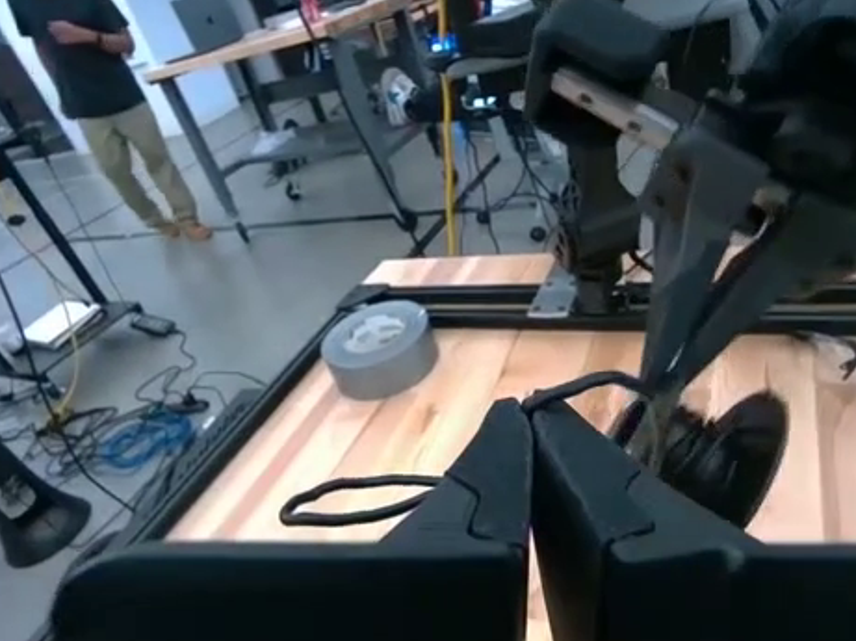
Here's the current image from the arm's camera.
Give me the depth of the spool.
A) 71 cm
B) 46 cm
A) 71 cm
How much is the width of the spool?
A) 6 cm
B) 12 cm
B) 12 cm
